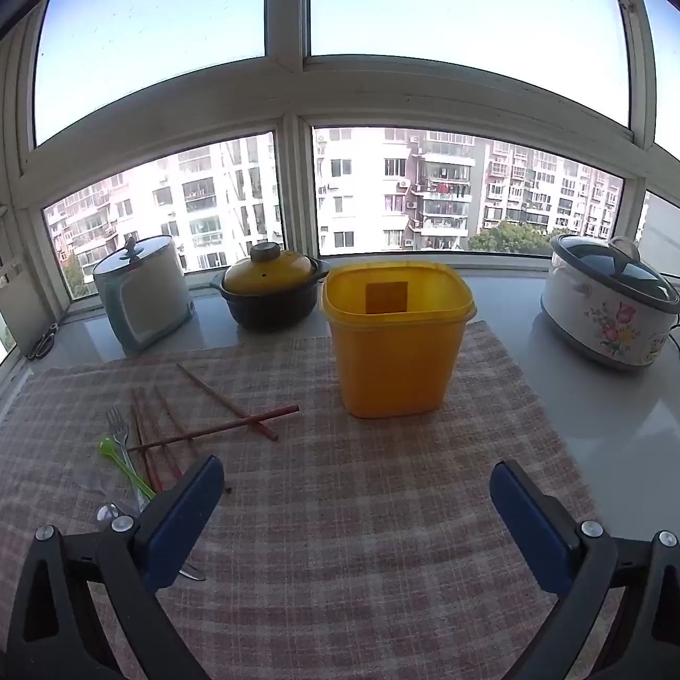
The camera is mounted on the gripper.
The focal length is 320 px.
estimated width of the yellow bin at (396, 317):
0.120 meters
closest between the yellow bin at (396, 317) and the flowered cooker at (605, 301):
The yellow bin
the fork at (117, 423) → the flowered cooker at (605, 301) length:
0.700 meters
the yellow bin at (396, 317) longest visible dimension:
0.170 meters
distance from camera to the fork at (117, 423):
0.345 meters
